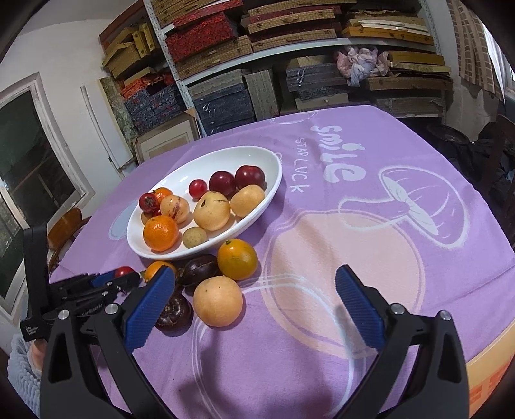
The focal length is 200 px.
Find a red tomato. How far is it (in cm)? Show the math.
Pixel: (197, 188)
Opposite edges: (190, 195), (204, 181)
Size in pixels = sqrt((204 - 190)**2 + (195 - 181)**2) = 20 px
Physical size ~ 3.1 cm
Depth = focal length * physical size / size in pixels = 200 * 3.1 / 20 = 31.0 cm
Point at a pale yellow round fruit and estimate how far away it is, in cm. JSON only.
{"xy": [217, 297], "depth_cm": 14.7}
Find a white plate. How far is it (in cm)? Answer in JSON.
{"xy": [228, 159], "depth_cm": 36.5}
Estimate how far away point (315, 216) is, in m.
0.221
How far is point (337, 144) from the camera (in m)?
0.340
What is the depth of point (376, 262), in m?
0.153
